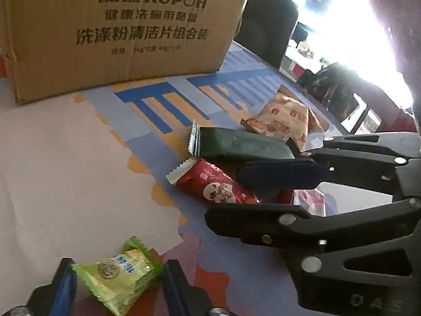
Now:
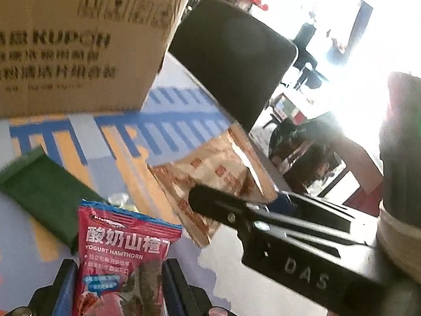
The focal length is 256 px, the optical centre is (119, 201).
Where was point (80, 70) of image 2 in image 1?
[181, 32]
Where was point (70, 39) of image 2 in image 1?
[176, 0]
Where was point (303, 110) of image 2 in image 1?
[302, 63]
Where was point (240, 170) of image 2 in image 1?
moved
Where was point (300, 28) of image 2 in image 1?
out of view
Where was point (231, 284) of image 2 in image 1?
[344, 204]
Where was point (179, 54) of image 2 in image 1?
hidden
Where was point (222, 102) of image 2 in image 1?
hidden
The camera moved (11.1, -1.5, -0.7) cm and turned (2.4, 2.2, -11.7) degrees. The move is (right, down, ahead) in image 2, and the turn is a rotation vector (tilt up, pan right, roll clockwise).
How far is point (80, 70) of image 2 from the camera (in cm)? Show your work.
Same point in image 1: (181, 32)
Lens distortion: too large to triangulate
Depth by eye ≈ 20.5 cm
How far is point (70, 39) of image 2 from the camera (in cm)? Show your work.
Same point in image 1: (176, 0)
Lens distortion: too large to triangulate
Depth by eye ≈ 17.3 cm
